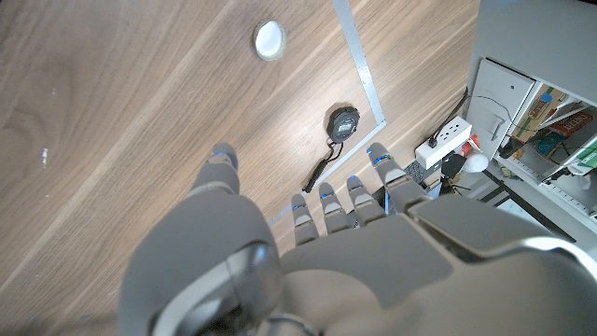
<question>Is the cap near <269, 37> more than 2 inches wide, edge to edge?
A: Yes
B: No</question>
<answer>B</answer>
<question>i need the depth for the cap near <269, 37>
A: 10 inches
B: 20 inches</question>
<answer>A</answer>
